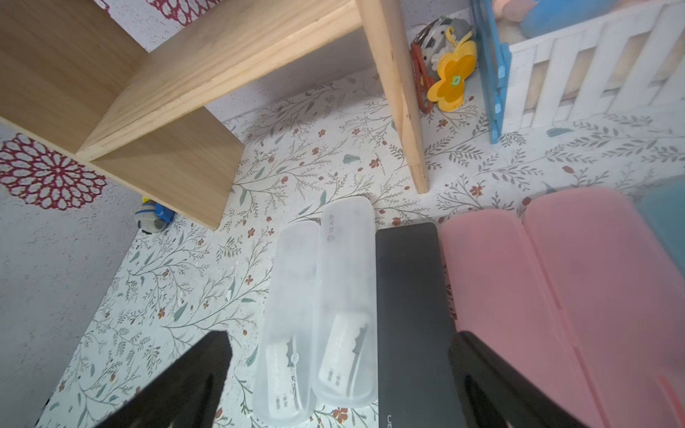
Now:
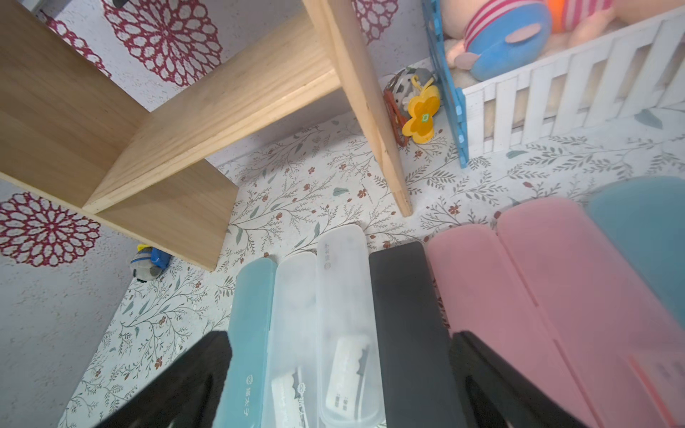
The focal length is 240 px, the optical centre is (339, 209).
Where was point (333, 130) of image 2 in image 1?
[349, 89]
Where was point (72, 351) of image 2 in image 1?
[84, 292]
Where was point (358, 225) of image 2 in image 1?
[367, 198]
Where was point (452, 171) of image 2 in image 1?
[480, 146]
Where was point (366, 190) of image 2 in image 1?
[379, 160]
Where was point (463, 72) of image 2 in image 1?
[511, 25]
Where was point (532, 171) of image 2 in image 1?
[576, 154]
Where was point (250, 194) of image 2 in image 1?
[256, 154]
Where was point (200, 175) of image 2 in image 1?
[203, 129]
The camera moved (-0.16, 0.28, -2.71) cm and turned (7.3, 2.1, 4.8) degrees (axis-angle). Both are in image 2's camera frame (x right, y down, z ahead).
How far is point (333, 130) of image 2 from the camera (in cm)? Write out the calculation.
Match in image 1: (349, 89)
Lens distortion: small, but non-square pixels can throw off triangulation
Depth by eye: about 53.0 cm
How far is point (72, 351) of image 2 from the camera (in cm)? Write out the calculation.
Match in image 1: (84, 292)
Lens distortion: small, but non-square pixels can throw off triangulation
Depth by eye: about 54.6 cm
